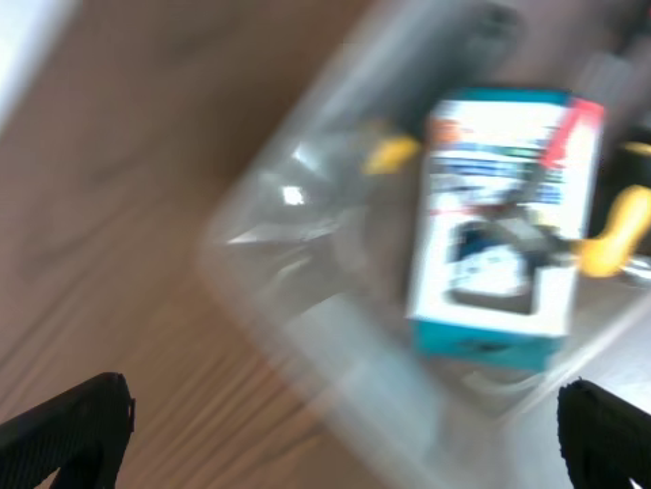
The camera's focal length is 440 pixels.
Report the horizontal and vertical correction that brings the gripper in line with the yellow-and-black screwdriver. Reply in plain English.
164 mm to the right and 9 mm up, roughly.
How far does the hand need to go straight ahead to be even with the box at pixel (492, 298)? Reply in plain English.
Roughly 129 mm ahead of the tips.
Would lining up on the box mean heading right?
yes
Along the gripper's pointing direction, how far is the fingertip plane from the yellow-and-black screwdriver? Reply in plain English.
162 mm.
